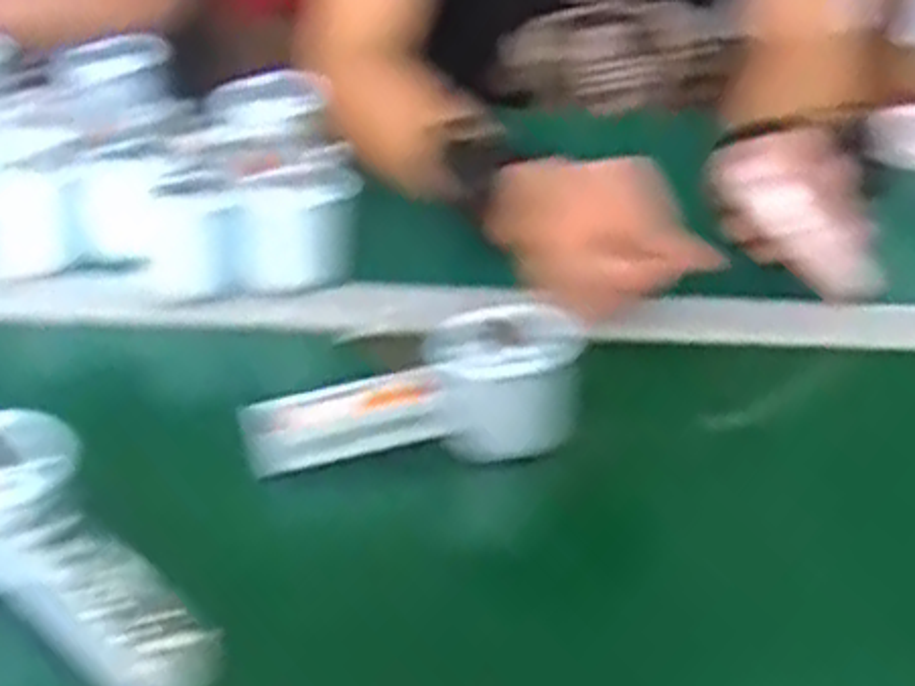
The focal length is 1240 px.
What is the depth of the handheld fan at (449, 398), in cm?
62.6
